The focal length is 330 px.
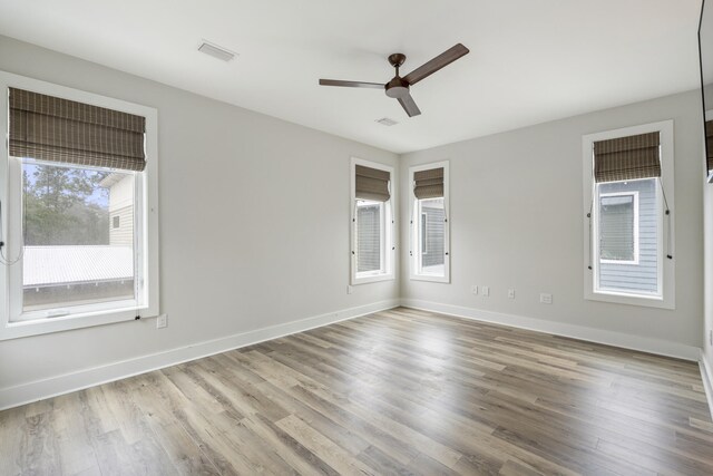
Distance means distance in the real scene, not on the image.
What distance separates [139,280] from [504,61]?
375 centimetres

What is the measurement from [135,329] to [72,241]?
2.98 feet

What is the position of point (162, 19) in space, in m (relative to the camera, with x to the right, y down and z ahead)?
(-1.31, -1.47, 2.24)

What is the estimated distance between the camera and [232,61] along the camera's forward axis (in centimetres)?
278

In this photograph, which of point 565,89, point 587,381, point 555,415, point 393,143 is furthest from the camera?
point 393,143

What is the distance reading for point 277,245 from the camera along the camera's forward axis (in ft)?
13.4

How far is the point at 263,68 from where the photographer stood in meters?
2.88

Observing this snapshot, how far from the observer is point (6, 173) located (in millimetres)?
2418

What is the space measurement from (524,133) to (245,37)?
3.63m

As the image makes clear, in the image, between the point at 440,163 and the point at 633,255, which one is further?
the point at 440,163

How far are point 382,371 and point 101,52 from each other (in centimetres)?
353

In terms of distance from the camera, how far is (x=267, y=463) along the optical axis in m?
1.82

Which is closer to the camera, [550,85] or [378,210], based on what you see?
[550,85]

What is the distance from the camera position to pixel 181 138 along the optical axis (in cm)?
327

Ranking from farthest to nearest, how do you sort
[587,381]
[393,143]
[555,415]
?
1. [393,143]
2. [587,381]
3. [555,415]

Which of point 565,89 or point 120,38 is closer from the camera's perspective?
point 120,38

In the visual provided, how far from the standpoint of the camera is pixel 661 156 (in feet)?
11.3

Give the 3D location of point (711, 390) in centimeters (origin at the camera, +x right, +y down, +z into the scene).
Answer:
(262, 113, 245)

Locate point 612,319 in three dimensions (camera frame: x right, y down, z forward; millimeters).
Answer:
(2883, 917, 3742)

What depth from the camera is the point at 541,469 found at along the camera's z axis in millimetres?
1735

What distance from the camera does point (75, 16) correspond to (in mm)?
2209

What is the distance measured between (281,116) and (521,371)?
3.75 meters

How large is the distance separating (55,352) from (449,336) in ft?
12.4
